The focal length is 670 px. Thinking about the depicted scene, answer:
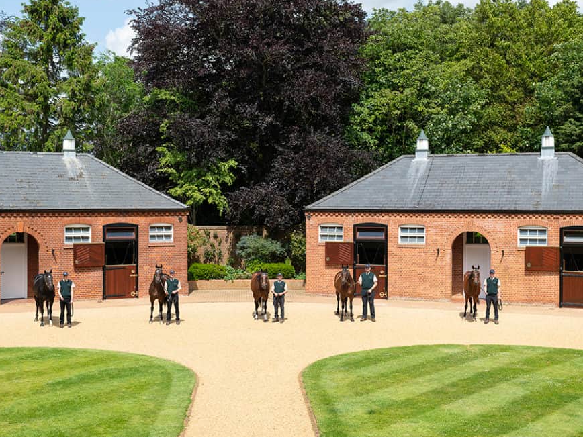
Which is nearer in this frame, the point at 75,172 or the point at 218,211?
the point at 75,172

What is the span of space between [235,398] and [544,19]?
44196 millimetres

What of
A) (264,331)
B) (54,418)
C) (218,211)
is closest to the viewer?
(54,418)

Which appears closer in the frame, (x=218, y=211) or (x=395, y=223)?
(x=395, y=223)

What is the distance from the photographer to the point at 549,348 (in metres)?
18.3

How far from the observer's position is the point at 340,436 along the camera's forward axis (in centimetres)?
1096

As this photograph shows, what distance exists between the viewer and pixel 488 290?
22.9 m

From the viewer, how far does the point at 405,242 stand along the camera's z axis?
28.8m

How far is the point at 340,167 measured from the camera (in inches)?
1371

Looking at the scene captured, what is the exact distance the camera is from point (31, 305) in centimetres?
2660

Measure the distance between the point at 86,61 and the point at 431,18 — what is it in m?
26.8

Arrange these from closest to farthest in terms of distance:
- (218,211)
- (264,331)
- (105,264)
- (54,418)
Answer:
1. (54,418)
2. (264,331)
3. (105,264)
4. (218,211)

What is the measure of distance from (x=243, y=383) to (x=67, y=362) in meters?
4.58

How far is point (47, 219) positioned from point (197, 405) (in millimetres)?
17029

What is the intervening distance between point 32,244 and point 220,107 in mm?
12171

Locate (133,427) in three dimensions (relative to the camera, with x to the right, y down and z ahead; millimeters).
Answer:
(-2662, 3515, 11277)

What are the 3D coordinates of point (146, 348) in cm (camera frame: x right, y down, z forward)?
(-395, 354, 1830)

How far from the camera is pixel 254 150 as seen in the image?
1541 inches

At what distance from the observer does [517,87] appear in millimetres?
47050

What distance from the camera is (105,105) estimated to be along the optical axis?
45.4m

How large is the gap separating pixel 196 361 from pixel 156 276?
6262mm

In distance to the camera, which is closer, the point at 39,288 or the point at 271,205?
the point at 39,288

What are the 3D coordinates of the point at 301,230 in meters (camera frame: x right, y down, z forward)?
(0.51, 0.63, 35.24)
